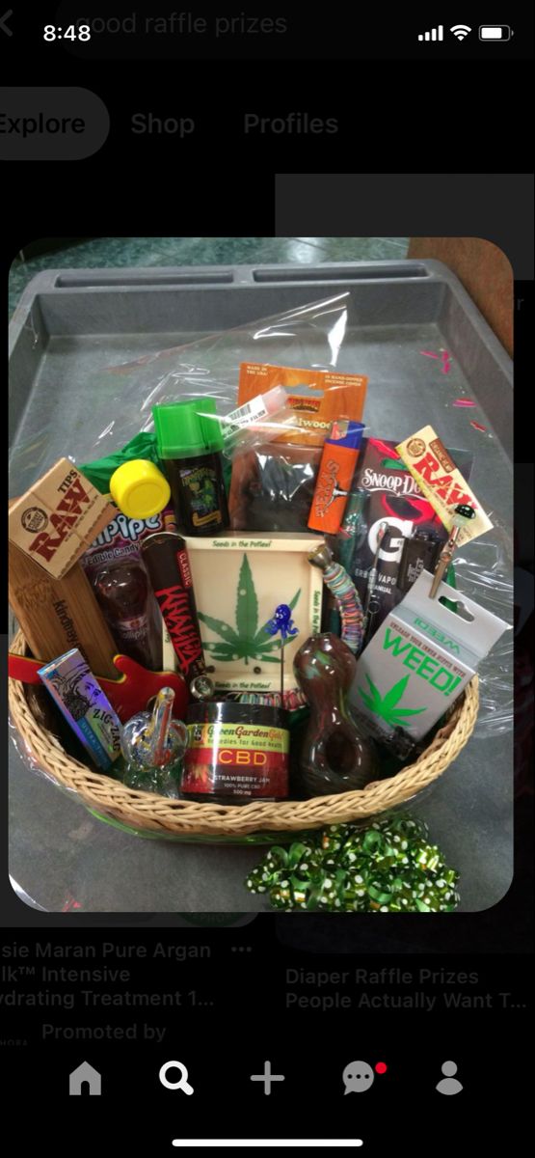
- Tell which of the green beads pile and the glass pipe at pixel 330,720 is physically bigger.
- The green beads pile.
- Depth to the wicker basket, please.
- Around 722 millimeters.
